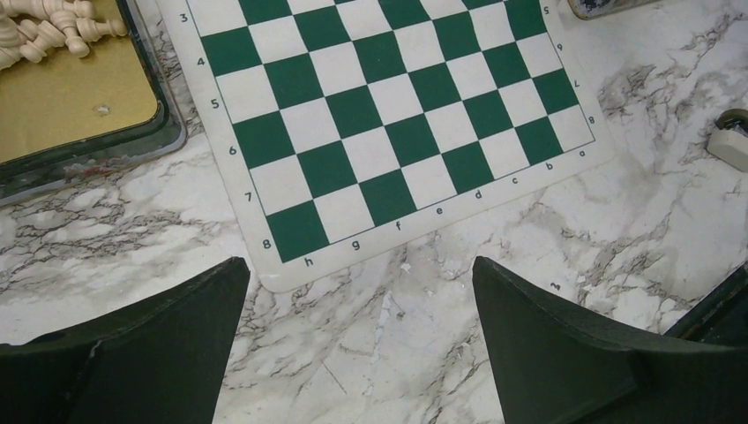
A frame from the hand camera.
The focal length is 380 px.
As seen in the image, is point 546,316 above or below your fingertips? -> below
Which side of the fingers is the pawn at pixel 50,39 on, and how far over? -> 8.4 inches to the left
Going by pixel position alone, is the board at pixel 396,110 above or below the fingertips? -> above
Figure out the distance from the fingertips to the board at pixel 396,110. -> 7.8 inches
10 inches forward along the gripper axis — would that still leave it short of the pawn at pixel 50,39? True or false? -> false
